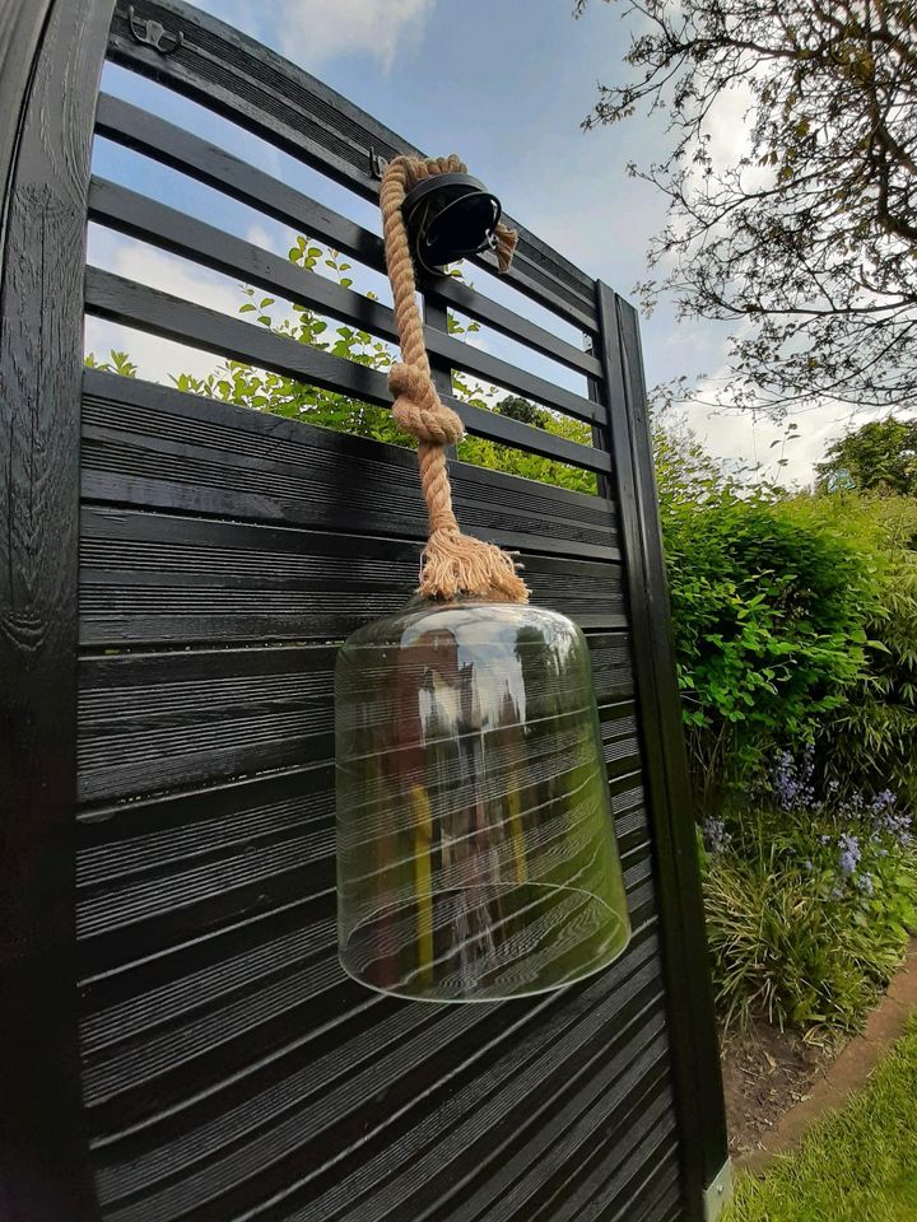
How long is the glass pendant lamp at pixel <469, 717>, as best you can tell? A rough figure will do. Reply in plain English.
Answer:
That's around 716 mm.
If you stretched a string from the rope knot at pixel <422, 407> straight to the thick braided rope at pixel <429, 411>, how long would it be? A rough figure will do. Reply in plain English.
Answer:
Roughly 9 mm in a straight line.
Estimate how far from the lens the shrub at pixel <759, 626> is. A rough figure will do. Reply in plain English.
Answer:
I'd estimate 2194 mm.
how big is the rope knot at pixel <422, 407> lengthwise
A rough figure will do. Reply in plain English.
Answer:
Around 94 mm long.
